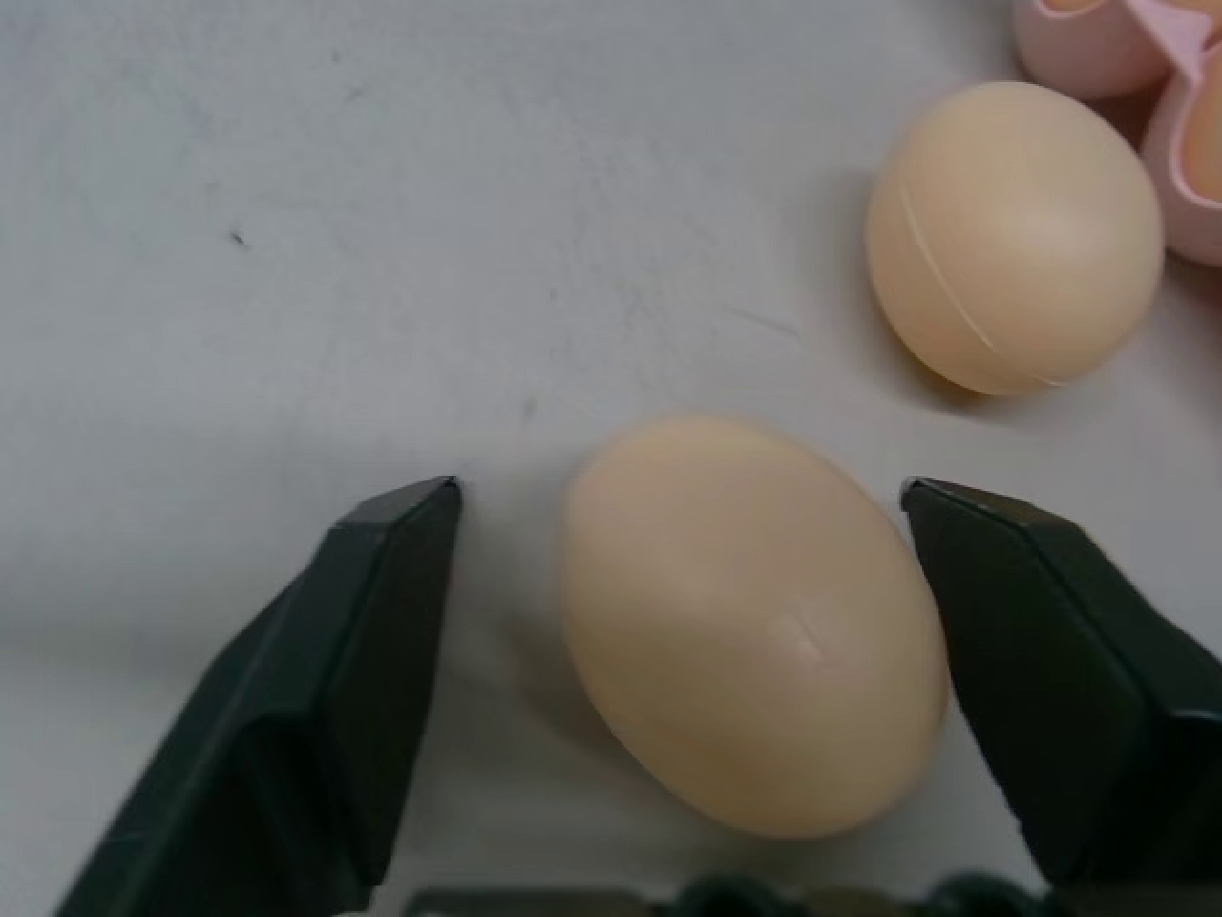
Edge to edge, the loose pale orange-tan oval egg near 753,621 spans 0.048 m.
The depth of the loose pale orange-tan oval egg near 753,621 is 0.073 m.
